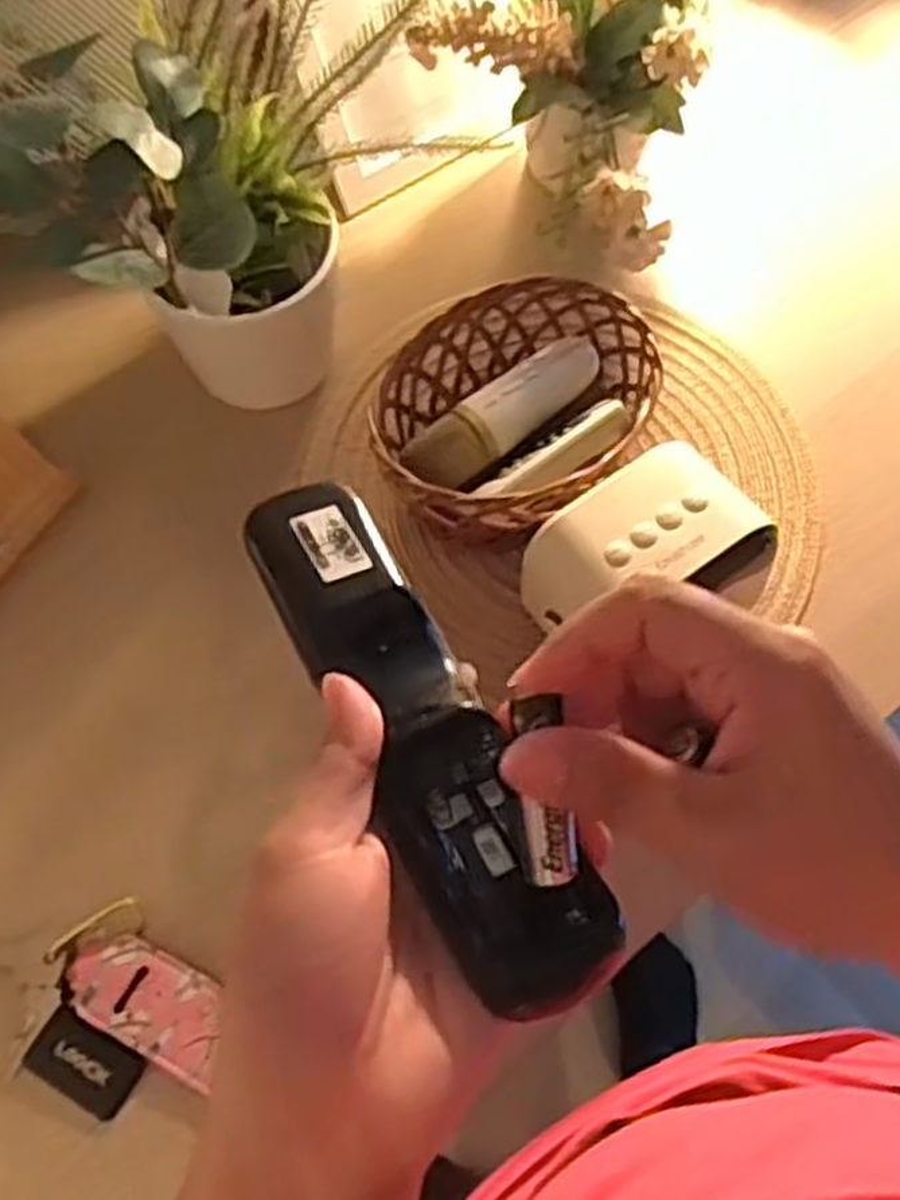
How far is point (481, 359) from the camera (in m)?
0.539
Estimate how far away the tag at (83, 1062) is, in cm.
48.2
